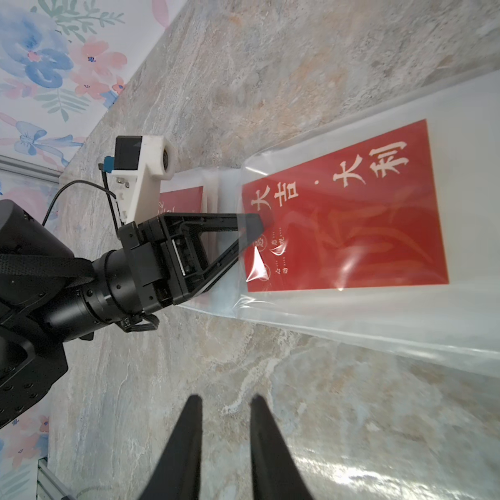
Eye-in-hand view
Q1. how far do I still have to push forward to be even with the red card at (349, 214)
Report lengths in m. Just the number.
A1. 0.130

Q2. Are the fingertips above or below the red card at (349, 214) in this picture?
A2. below

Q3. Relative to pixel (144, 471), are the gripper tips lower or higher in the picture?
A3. higher

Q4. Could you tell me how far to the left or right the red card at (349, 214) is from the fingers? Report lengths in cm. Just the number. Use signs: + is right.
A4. 8.5

